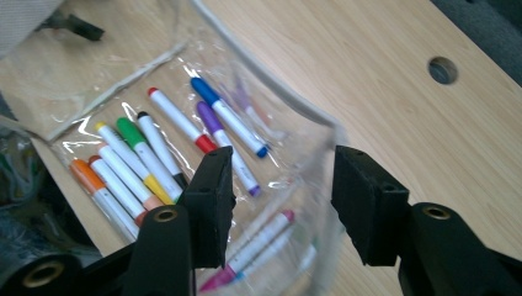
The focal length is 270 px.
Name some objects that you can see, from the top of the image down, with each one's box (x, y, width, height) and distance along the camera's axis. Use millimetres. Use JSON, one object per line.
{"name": "clear plastic pouch", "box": [0, 0, 347, 295], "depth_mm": 329}
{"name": "blue marker", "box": [191, 78, 76, 80], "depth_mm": 330}
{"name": "red marker", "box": [148, 88, 69, 65], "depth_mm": 326}
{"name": "purple marker", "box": [197, 101, 64, 96], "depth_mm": 308}
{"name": "green marker", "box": [116, 117, 66, 85], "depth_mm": 306}
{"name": "yellow marker", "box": [95, 122, 79, 83], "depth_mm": 305}
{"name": "orange marker", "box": [69, 159, 70, 83], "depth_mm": 292}
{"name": "magenta marker", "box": [199, 210, 95, 81], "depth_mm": 285}
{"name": "blue marker", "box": [234, 227, 60, 54], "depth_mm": 296}

